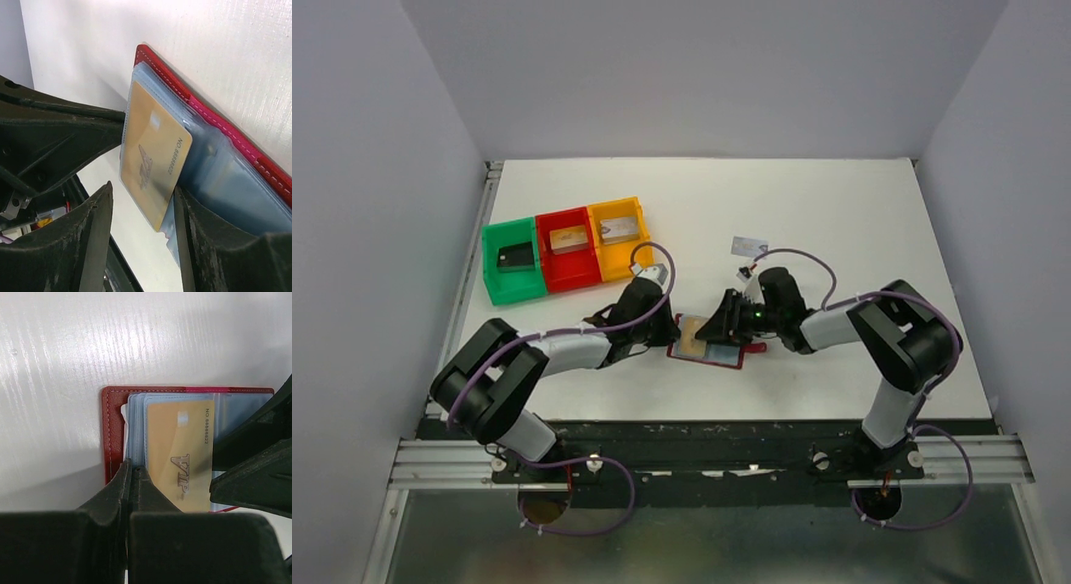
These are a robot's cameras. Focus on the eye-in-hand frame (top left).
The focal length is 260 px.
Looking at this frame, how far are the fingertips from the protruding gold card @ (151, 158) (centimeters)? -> 1.9
